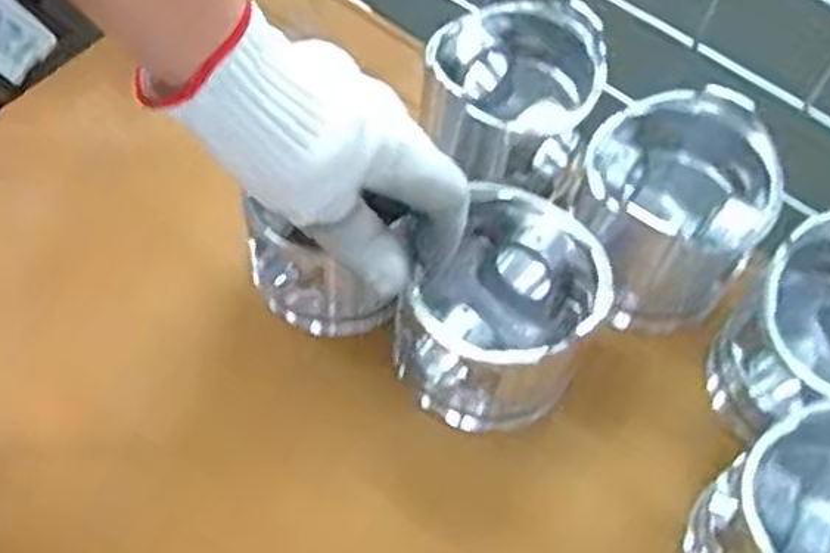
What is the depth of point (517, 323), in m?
0.398
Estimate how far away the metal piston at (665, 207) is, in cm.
45.6
